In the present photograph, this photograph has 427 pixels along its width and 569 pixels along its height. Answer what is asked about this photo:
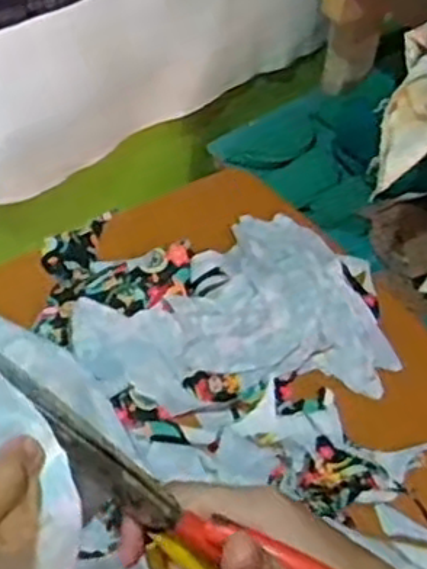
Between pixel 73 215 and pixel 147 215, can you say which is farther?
pixel 73 215

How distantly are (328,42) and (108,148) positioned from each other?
0.32 metres

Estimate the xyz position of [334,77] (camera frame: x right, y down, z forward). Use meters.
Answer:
(0.158, -0.269, 1.085)

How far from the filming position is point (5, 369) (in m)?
0.34

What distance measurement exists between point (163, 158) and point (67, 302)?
377mm

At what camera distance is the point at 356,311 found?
78.2cm

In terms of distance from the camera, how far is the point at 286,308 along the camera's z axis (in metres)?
0.75

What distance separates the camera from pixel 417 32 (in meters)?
0.74

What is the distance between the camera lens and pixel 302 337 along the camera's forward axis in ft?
2.47

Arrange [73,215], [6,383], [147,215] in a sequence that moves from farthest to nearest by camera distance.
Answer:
[73,215], [147,215], [6,383]

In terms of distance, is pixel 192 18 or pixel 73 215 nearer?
pixel 192 18

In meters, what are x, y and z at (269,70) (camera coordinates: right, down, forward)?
(0.073, -0.278, 1.081)

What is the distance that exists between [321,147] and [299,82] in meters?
0.12

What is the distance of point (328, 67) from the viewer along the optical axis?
1083 millimetres

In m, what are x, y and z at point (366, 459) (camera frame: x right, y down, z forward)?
(0.118, 0.133, 0.692)

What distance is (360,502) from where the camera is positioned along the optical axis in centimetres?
67.7

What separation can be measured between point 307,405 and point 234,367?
0.07 m

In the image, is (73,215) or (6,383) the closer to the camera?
(6,383)

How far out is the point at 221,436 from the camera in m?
0.70

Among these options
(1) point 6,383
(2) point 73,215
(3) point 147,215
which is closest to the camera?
(1) point 6,383

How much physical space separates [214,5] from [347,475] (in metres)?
0.54

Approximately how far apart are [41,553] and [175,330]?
1.343 ft

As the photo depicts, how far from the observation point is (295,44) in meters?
1.07
